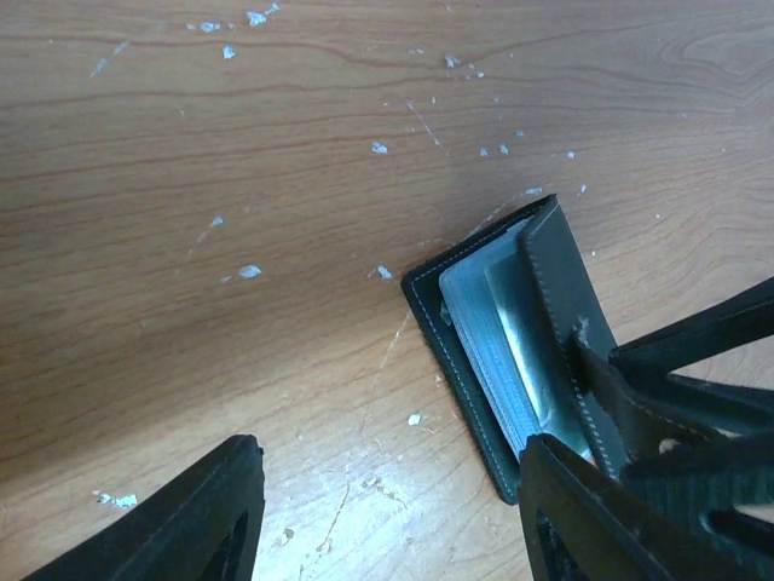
Operator: What is the distance between the camera and the black card holder at (562, 305)? Use inches.
Robot: 6.5 in from the camera.
Operator: Does the black card holder at (562, 305) appear on the right-hand side relative to the gripper? Write 1 for yes and 0 for no.
Robot: 1
